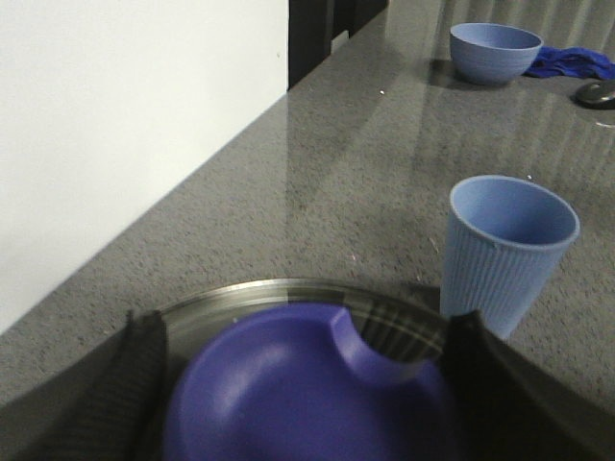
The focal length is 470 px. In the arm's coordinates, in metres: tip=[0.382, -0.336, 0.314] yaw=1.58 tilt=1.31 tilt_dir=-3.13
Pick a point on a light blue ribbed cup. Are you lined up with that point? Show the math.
Light blue ribbed cup: at (511, 230)
Spot straight below the gripper: (306, 345)
Gap right in the picture ≈ 0.160 m
Gap up in the picture ≈ 0.209 m
Picture right, in the arm's axes = (cos(yaw), sin(yaw)) = (cos(1.58), sin(1.58)) = (-0.009, 1.000)
Picture up, in the arm's axes = (-sin(yaw), cos(yaw)) = (-1.000, -0.009)
Move = gap right × picture right + gap up × picture up = 0.160 × (-0.009, 1.000) + 0.209 × (-1.000, -0.009) = (-0.210, 0.158) m
New position = tip + move = (0.382, -0.336) + (-0.210, 0.158) = (0.172, -0.178) m
Distance to move = √((-0.210)² + 0.158²) = 0.263 m
Lined up (within 0.02 m)? 0.263 ≥ 0.02, so no
